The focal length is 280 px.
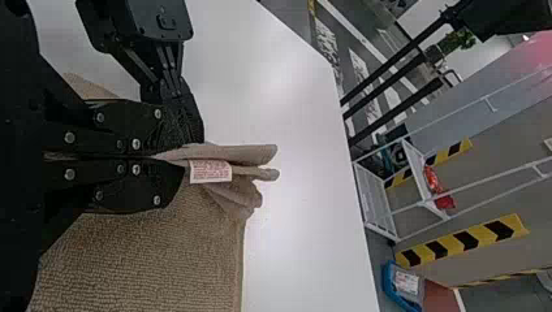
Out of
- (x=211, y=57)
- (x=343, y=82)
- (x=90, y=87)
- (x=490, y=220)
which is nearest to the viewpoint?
(x=90, y=87)

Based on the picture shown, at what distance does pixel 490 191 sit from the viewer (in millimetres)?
1736

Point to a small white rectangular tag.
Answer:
(210, 172)

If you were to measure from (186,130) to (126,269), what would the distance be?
0.138 metres

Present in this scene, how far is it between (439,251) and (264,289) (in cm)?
196.8

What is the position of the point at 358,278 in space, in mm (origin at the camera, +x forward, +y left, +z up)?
(404, -113, -179)

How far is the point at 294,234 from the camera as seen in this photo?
14.81 inches

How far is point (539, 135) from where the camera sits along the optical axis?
5.535ft

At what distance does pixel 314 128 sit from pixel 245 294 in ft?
1.120

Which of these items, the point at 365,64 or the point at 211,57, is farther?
the point at 365,64

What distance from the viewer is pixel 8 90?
0.100 metres

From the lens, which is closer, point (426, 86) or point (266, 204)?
point (266, 204)

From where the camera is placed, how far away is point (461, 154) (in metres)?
2.024

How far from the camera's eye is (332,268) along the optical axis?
385 millimetres

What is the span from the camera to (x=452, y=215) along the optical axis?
1.819 metres

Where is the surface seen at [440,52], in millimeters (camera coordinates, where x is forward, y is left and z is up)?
(9959, -5697, 3637)

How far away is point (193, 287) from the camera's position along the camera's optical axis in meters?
0.242

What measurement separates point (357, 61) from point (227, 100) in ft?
13.989
